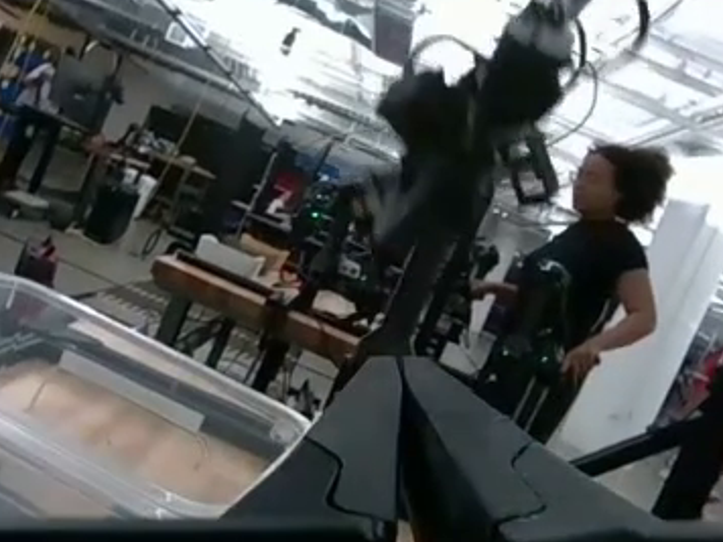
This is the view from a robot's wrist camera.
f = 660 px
Camera distance of point (348, 504)? I need it in metres. I'd say 0.06 metres.
what is distance of point (80, 68) to the camera
I need it in metres. About 5.42 metres.
Point (41, 256) vs point (98, 149): is the first one farther from the camera? Answer yes or no. No
I need to know which is nearer the camera, point (644, 130) or point (232, 484). I'd say point (232, 484).
Along the viewing direction, how far away is point (11, 33)? I need it in metres. About 5.26 metres.
How far is point (644, 130) from point (348, 504)? I need it in metres. roughly 5.59 metres
Say how far point (80, 68) is from point (232, 484). I need it in metres. Around 5.62 metres, point to point.
How far is point (41, 256) away from point (11, 33)? I need it in metres. 3.07 metres or so.
